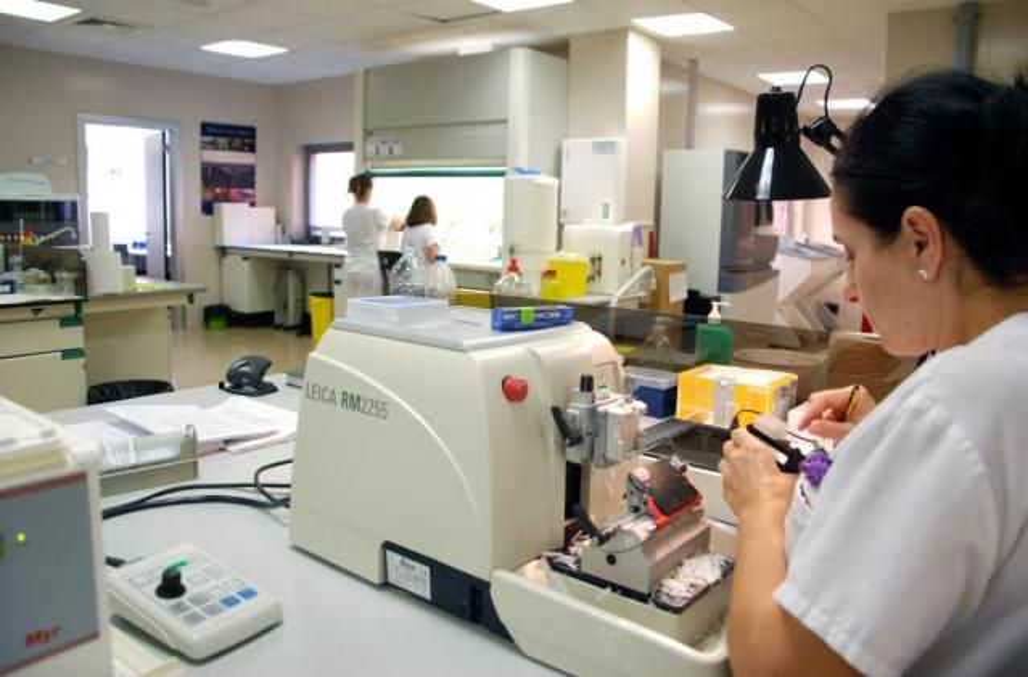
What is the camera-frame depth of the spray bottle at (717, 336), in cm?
207.8
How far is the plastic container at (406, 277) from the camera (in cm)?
479.7
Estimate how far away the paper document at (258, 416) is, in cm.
197.6
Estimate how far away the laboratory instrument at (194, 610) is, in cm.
103.9
